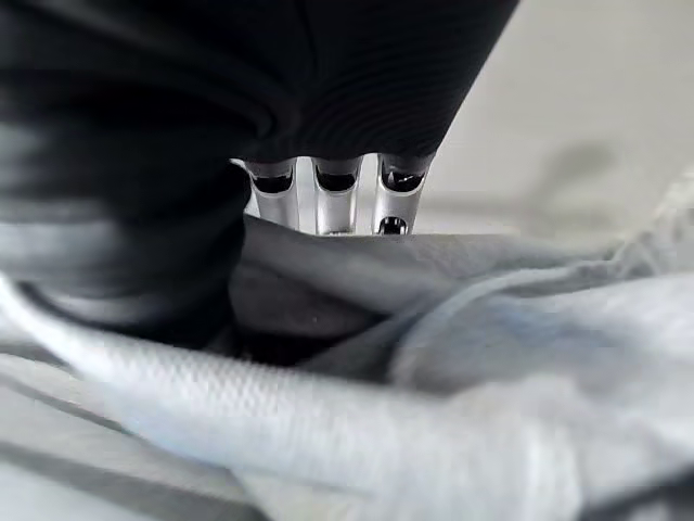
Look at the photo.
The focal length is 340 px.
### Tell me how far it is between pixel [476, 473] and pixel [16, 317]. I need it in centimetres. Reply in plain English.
Around 8.9 cm, point to point.

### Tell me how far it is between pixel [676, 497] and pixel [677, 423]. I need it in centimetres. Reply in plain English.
Around 1.4 cm, point to point.

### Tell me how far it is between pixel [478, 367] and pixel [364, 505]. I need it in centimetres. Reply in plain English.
Around 4.2 cm, point to point.

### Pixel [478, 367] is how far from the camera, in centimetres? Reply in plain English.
8.5 cm or so.

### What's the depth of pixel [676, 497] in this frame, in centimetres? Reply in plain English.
Pixel [676, 497] sits about 6.6 cm away.

